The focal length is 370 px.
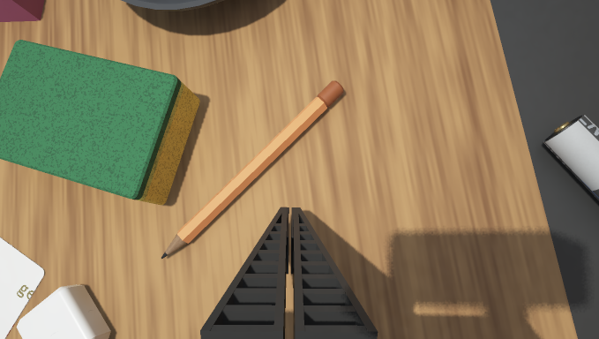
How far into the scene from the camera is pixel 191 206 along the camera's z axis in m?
0.186

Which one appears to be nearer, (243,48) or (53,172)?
(53,172)

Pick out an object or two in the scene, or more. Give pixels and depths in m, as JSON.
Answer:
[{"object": "pencil", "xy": [256, 166], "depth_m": 0.178}, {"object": "charger", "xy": [64, 327], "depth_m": 0.166}, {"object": "sponge", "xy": [89, 121], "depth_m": 0.170}]

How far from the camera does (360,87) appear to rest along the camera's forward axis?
187mm

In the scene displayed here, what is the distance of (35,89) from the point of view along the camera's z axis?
0.580ft

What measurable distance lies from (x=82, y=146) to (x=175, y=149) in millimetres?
40

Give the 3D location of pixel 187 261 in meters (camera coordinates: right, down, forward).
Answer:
(-0.055, 0.045, 0.181)

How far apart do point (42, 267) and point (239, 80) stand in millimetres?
141

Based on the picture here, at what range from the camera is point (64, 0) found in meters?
0.221

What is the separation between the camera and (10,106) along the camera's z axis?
17.7cm

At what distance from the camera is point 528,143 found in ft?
0.571

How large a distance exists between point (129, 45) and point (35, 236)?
0.114m

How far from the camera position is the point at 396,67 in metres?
0.187

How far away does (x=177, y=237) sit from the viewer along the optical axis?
17.6 cm

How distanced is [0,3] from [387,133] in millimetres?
221

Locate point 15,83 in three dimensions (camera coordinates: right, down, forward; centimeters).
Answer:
(-13.7, -4.1, 17.9)
